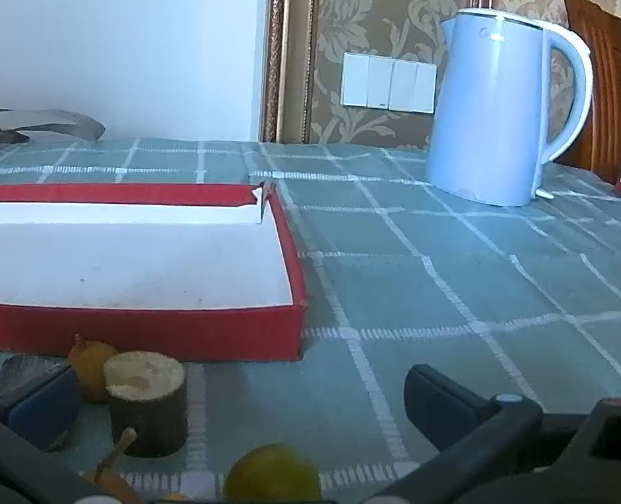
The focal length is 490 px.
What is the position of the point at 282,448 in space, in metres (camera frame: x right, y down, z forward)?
(-0.008, 0.069, 0.164)

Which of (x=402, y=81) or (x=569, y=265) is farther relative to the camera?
(x=402, y=81)

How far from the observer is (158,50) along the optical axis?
77.8 centimetres

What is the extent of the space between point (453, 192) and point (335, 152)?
0.192m

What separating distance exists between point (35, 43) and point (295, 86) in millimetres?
468

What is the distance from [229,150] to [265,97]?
149mm

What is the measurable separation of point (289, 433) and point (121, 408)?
0.249ft

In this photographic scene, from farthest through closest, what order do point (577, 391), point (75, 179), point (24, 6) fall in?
point (24, 6) > point (75, 179) > point (577, 391)

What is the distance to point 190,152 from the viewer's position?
63.2cm

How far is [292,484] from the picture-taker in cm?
15.0

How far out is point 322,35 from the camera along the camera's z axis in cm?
74.9

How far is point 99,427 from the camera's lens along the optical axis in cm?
19.3

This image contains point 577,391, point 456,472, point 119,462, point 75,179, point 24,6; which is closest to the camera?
point 456,472

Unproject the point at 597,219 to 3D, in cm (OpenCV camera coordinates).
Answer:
(39.0, -4.2, 58.2)

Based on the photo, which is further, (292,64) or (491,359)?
(292,64)

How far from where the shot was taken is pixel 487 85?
1.767 feet

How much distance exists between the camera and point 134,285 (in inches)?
12.10

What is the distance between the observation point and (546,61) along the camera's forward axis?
1.713ft

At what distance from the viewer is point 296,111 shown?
78.2 cm

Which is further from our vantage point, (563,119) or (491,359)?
(563,119)

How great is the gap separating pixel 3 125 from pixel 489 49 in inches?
25.76

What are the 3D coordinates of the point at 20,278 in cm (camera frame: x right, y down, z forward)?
(-19.5, 1.8, 29.1)

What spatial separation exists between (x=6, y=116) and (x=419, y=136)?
0.684 meters
